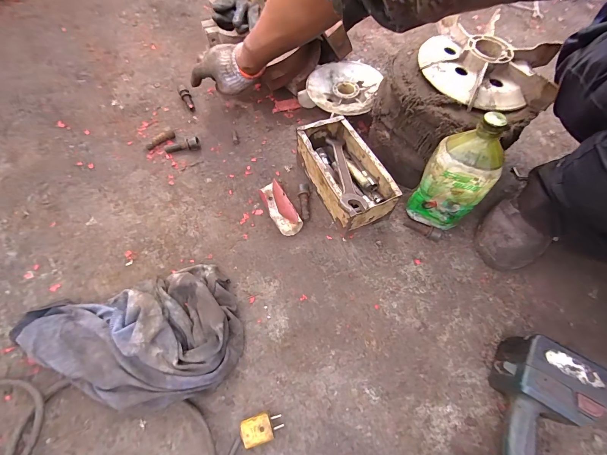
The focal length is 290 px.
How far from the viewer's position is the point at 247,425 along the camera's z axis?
1.230ft

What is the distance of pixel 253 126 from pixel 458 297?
0.532 meters

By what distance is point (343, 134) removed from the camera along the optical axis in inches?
22.63

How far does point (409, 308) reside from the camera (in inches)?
18.36

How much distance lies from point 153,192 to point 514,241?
2.170 feet

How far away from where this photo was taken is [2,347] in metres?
0.424

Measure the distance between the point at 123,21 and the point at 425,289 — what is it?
100.9 centimetres

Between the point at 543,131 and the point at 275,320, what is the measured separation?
711mm

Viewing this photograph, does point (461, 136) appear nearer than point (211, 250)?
Yes

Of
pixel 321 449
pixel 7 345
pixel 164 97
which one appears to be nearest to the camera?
pixel 321 449

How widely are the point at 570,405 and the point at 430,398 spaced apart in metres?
0.159

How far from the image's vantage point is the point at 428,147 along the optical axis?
48.2 centimetres

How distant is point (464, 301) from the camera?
0.476m

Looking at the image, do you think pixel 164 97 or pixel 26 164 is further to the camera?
pixel 164 97

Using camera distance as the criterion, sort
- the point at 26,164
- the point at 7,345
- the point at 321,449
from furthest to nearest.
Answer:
the point at 26,164 → the point at 7,345 → the point at 321,449

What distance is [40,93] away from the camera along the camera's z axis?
64.8 cm

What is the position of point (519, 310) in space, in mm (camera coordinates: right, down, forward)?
(357, 137, 471)

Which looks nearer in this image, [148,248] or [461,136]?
[461,136]

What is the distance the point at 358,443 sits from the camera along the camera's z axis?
0.384m

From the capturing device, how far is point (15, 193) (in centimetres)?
54.2

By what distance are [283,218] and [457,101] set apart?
34.8 cm

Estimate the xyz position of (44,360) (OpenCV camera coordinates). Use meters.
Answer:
(-0.364, 0.188, 0.402)

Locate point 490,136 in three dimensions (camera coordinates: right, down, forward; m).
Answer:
(0.242, -0.118, 0.370)
